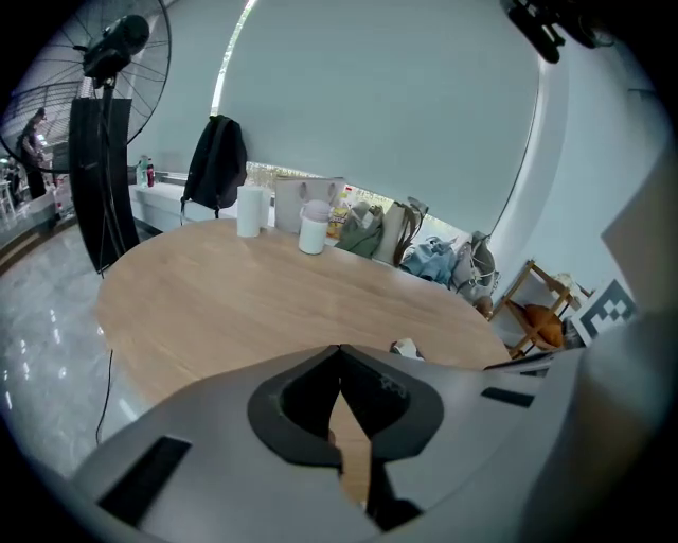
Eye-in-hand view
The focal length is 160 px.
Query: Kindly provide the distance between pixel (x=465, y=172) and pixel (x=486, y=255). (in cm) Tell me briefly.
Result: The vector from pixel (x=465, y=172) to pixel (x=486, y=255) has a length of 39.1 cm.
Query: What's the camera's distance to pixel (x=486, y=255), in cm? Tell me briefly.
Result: From the lens, pixel (x=486, y=255) is about 56.4 cm away.
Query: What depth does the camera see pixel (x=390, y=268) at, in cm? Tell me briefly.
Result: Pixel (x=390, y=268) lies at roughly 47.3 cm from the camera.
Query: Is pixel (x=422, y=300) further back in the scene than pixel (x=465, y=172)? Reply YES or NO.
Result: NO.
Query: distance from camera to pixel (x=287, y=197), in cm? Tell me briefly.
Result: The depth of pixel (x=287, y=197) is 50.4 cm.
